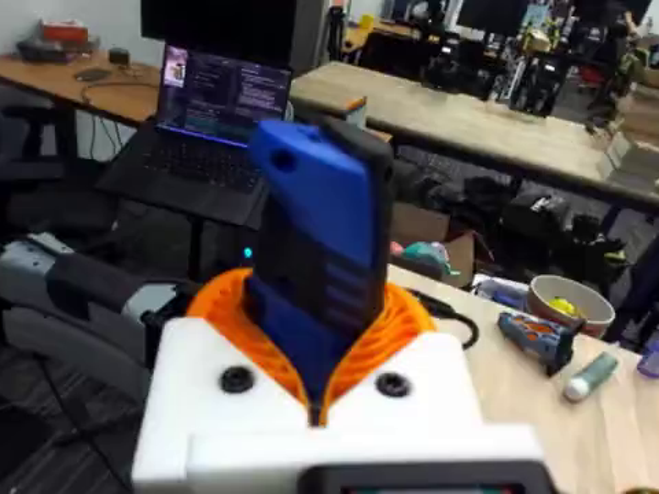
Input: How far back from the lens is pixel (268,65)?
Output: about 1114 millimeters
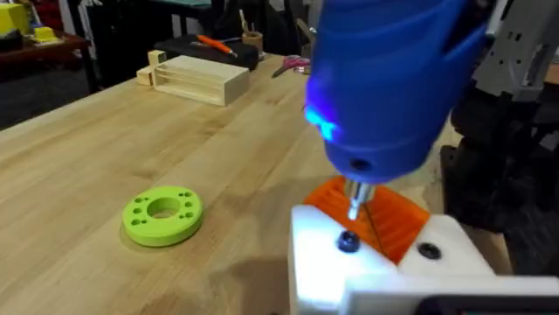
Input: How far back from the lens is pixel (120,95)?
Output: about 680 millimeters
